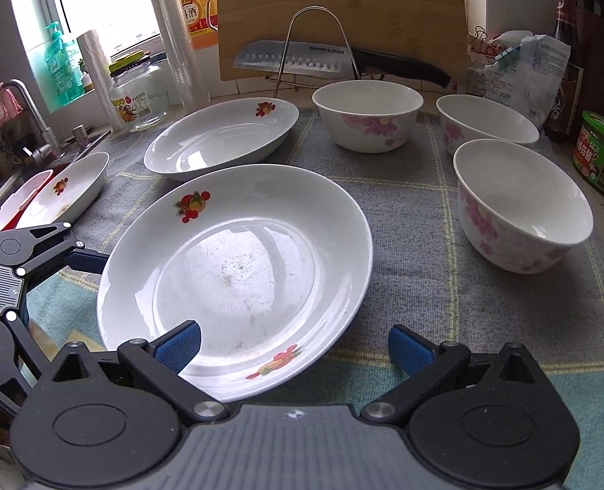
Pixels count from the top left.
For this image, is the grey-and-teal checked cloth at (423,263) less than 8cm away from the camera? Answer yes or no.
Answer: No
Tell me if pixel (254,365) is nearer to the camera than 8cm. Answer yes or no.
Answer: No
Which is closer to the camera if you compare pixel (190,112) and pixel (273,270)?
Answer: Pixel (273,270) is in front.
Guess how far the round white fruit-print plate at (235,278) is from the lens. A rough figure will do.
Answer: It's roughly 19cm from the lens.
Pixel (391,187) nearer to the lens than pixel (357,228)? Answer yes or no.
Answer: No
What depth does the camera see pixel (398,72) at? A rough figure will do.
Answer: 30cm from the camera.
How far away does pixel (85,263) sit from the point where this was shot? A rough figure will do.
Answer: I'd say 18cm.
